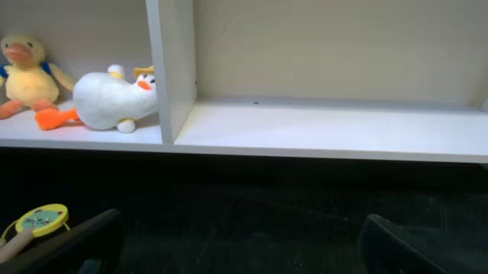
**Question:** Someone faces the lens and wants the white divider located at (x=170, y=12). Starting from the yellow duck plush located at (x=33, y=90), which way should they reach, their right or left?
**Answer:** left

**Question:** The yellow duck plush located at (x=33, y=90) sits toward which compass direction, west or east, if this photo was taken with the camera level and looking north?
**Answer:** west

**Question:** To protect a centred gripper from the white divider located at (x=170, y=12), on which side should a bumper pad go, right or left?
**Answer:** left

